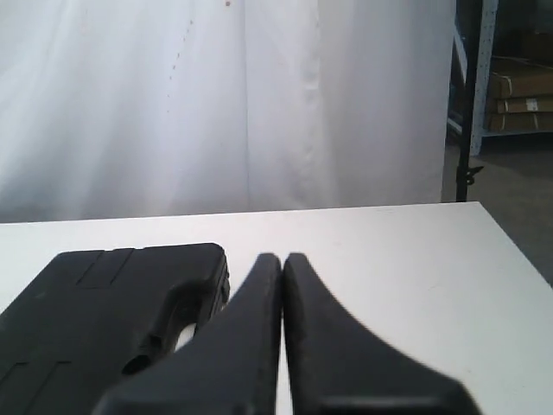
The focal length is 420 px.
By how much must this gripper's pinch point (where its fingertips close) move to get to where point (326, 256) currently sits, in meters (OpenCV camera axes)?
(0.070, 0.062, 0.489)

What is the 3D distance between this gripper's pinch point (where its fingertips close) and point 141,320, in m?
0.34

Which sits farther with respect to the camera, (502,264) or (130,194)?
(130,194)

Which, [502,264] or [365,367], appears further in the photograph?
[502,264]

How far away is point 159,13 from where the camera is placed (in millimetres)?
803

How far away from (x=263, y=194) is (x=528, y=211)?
2.24 m

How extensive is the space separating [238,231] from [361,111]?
401 millimetres

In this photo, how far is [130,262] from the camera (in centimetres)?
51.7

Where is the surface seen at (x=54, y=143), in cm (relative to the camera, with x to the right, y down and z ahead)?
(-46.2, -9.6, 89.8)

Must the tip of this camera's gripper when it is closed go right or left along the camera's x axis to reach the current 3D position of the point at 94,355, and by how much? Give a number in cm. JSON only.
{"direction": "left", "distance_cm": 15.9}

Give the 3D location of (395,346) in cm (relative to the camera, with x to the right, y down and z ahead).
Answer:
(12.3, 16.1, 44.1)

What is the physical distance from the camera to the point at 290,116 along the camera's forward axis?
888mm

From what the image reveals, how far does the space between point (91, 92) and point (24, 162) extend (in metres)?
0.21

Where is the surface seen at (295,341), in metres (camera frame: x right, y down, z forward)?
(0.003, 0.028, 0.077)

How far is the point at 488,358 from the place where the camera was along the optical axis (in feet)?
1.38

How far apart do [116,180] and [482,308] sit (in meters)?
0.76

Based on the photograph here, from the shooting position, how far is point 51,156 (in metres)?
0.91

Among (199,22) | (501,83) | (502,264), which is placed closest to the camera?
(502,264)

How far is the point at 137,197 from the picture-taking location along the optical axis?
3.138ft

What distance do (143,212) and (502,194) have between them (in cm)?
258.4

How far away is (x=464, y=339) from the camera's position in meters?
0.44

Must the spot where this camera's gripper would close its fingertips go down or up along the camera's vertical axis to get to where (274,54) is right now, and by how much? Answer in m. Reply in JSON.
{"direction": "up", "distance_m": 0.298}

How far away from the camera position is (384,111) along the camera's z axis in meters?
0.92

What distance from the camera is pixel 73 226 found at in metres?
0.75

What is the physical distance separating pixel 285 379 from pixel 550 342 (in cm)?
26.9

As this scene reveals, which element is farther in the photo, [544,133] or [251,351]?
[544,133]

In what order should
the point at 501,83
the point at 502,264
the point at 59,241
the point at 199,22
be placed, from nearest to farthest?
the point at 502,264 → the point at 59,241 → the point at 199,22 → the point at 501,83
